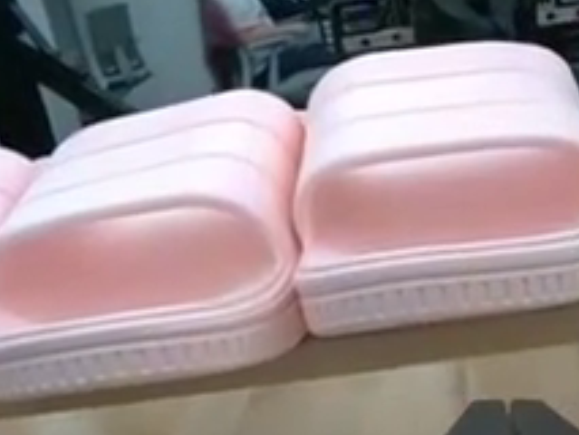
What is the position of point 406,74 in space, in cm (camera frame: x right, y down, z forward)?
(3.9, -4.7, 29.1)

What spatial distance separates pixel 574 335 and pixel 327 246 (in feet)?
0.235

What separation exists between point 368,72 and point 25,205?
4.56 inches

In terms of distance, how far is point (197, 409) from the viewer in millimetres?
574

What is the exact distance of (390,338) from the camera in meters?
0.223

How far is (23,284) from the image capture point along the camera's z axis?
26.1 centimetres

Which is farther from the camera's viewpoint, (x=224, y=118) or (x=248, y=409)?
(x=248, y=409)

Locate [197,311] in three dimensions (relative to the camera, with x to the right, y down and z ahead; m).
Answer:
(-0.022, 0.024, 0.223)

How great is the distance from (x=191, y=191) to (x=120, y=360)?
0.056 m

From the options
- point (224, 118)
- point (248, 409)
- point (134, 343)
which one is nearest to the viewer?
point (134, 343)

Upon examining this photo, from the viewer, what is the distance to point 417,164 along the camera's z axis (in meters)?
0.243

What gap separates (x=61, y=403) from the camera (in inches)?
9.40

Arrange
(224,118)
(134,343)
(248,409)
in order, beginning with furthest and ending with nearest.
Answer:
(248,409) → (224,118) → (134,343)

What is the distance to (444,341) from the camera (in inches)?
8.71

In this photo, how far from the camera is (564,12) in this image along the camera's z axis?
560 millimetres

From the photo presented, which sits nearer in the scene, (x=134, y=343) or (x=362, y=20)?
(x=134, y=343)

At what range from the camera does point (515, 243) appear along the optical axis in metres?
0.213

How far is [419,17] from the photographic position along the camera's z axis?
21.73 inches

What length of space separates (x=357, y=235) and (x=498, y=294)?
5.1cm

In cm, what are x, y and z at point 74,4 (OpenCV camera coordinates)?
(-134.6, -136.2, 604.0)

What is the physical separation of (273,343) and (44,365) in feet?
0.180

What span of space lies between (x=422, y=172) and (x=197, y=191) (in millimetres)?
63
